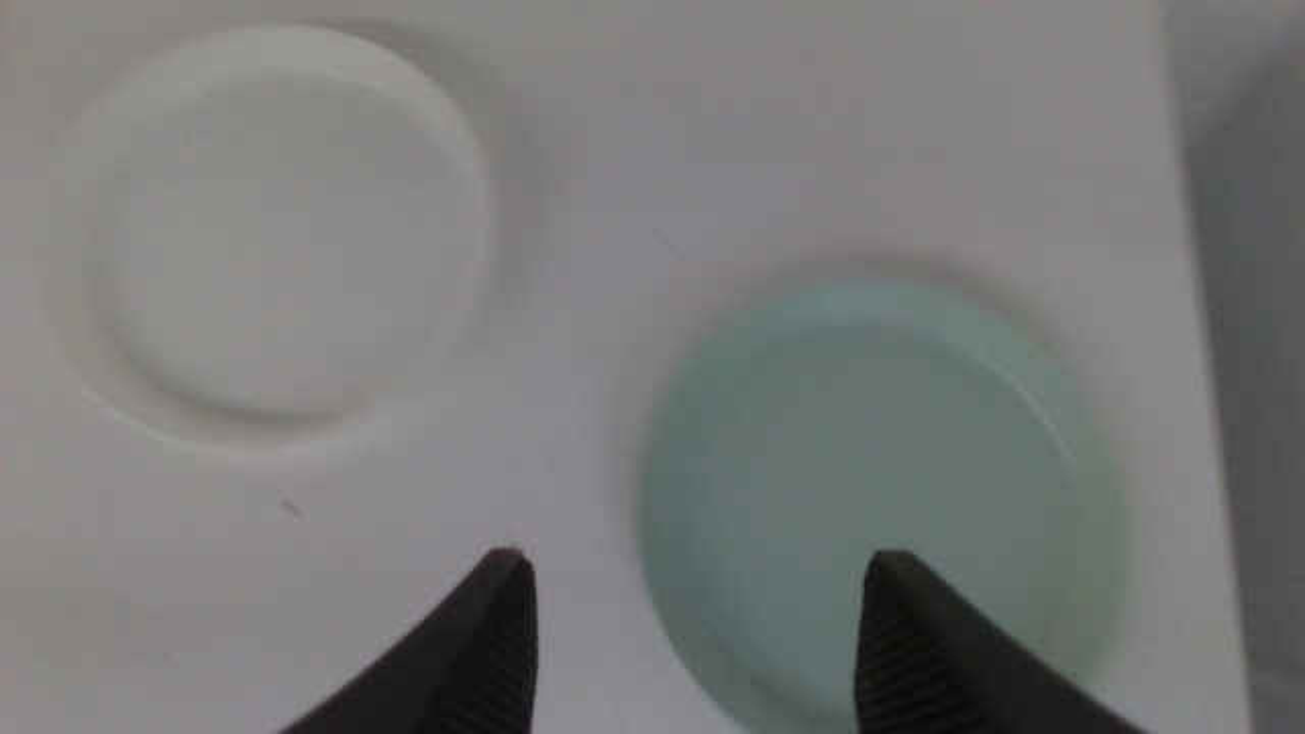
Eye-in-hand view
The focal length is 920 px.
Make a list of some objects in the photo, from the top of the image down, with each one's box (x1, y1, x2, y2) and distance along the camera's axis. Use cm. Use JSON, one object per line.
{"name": "white plate", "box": [39, 27, 493, 440], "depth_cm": 40.4}
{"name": "light green plate", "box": [640, 277, 1126, 734], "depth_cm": 37.3}

